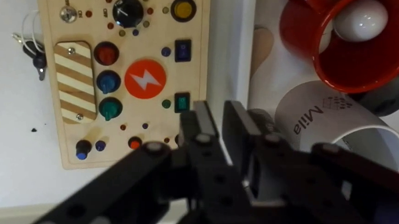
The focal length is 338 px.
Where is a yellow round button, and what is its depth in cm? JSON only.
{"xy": [183, 9], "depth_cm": 29.7}
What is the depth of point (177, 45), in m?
0.311
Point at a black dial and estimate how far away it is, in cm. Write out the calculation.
Position in the image: (127, 11)
Opposite edges: (112, 12), (143, 12)
Span in the image = 143 - 112 = 31 px
Real span: about 2.7 cm
Depth = focal length * real span / span in the image = 338 * 2.7 / 31 = 29.4 cm
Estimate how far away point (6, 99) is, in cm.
34.6
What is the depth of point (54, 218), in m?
0.088
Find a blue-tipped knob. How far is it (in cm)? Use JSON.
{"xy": [83, 150], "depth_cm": 33.1}
